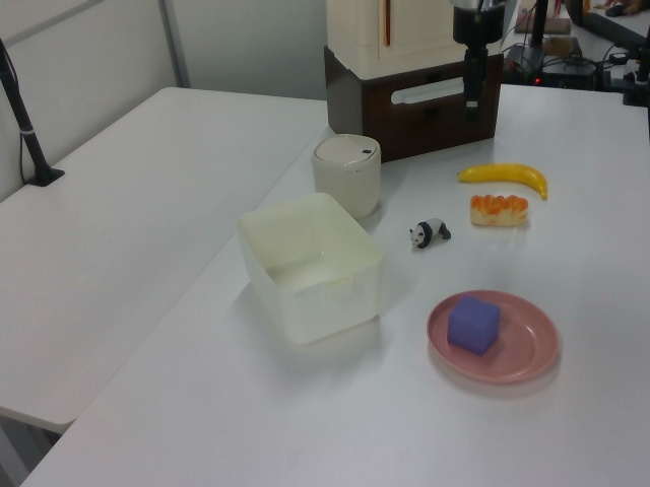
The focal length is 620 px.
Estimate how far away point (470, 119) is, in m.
0.99
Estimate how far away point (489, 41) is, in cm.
92.6
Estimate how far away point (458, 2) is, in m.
0.90
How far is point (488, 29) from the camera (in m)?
0.92
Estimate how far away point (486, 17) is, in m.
0.91
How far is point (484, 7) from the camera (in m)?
0.90
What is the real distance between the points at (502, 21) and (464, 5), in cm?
7.2
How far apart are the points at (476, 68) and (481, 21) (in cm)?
6.6
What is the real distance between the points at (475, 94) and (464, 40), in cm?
8.4
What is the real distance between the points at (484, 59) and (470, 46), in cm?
3.8
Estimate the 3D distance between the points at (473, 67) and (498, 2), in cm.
9.4
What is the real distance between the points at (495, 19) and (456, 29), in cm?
5.8
